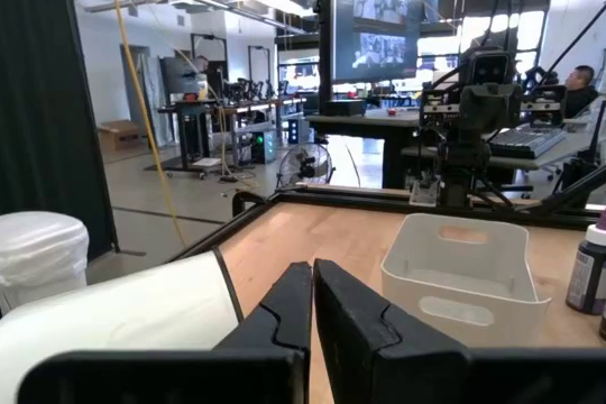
Prompt: how much further forward from fingertips to the round white cap at <604, 237>
Give it in centimeters. Round it. Number only.
Response: 24

Prompt: How big is the sideways gap from the hand to the round white cap at <604, 237>, and which way in centimeters? Round it. Number only. Positive means left.
Response: -33

